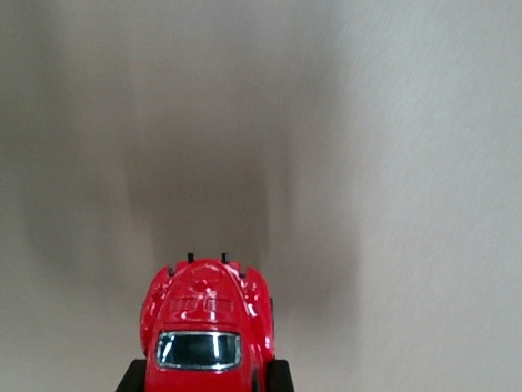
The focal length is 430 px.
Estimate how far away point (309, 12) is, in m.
0.143
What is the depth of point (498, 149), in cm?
14.6
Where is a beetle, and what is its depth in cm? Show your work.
Location: (206, 312)
Endpoints: (147, 368), (265, 368)
Span in the image = 265 − 147 = 118 px
Actual span ≈ 3.8 cm
Depth = focal length × actual span ÷ span in the image = 430 × 3.8 ÷ 118 = 13.8 cm
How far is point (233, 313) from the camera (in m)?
0.131
